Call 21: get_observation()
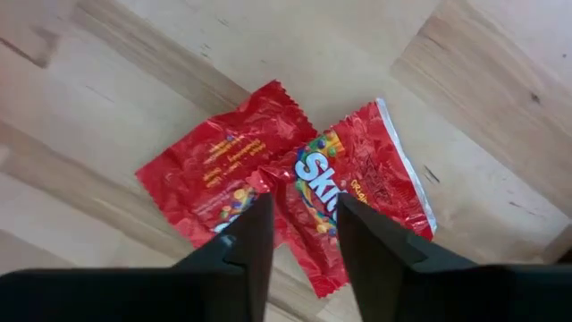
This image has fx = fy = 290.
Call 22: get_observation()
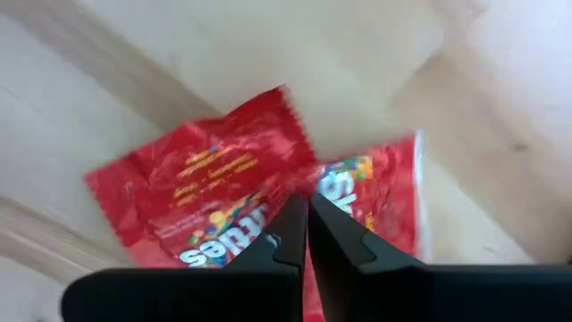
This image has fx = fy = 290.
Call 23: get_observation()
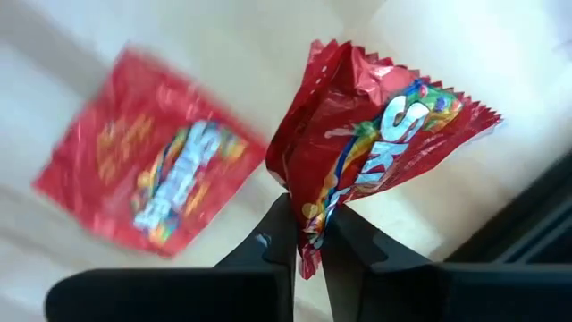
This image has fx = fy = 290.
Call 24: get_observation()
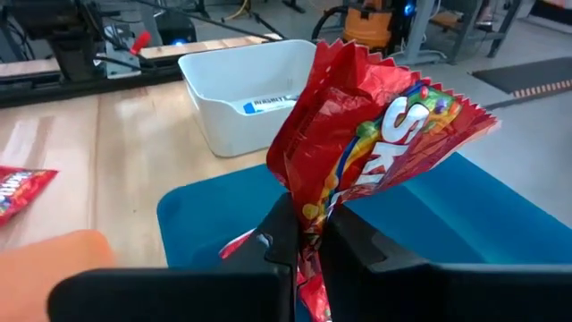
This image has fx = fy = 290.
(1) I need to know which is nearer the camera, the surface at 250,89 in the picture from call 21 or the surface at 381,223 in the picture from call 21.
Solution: The surface at 381,223 in the picture from call 21, it seems.
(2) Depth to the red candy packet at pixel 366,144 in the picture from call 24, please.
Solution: The red candy packet at pixel 366,144 in the picture from call 24 sits about 0.078 m away.
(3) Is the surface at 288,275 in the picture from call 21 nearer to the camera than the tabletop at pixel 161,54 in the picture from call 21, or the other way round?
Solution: The tabletop at pixel 161,54 in the picture from call 21, by the look of it.
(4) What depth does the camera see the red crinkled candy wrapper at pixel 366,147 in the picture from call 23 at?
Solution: Roughly 0.076 m.
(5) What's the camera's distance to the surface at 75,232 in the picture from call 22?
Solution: About 0.117 m.
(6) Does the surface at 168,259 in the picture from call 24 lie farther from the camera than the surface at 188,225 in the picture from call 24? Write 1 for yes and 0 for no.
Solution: 0
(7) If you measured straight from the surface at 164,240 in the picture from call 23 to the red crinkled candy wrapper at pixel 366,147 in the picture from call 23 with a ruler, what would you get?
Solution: Looks like 0.117 m.
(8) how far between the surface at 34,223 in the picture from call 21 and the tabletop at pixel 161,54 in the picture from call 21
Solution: My estimate is 0.112 m.
